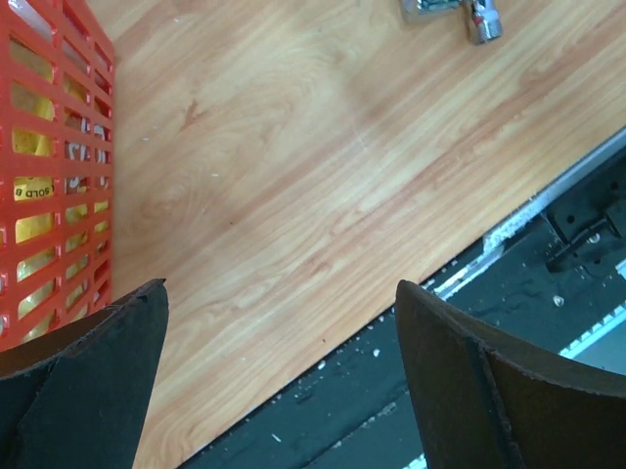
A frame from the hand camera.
- Please report the left/right offset of the silver faucet at [482, 29] from the gripper.
- 5.3 inches right
- Is the gripper going to be short of the silver faucet at [482, 29] even after moving 6.2 inches in the direction it points?
- yes
